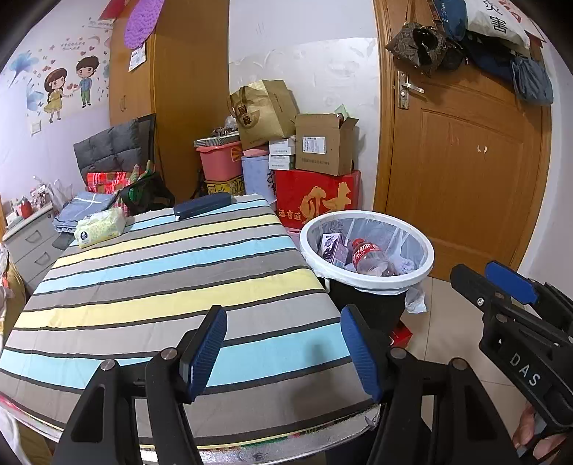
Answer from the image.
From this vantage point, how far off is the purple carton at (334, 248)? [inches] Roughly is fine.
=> 16 inches
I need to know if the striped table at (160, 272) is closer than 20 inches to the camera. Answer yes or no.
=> Yes
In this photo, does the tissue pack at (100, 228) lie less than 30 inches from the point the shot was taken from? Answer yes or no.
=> Yes
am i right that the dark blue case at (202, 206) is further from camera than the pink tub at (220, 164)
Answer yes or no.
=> No
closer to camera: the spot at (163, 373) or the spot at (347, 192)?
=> The spot at (163, 373)
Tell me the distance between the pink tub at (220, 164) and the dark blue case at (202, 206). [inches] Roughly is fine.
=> 27 inches
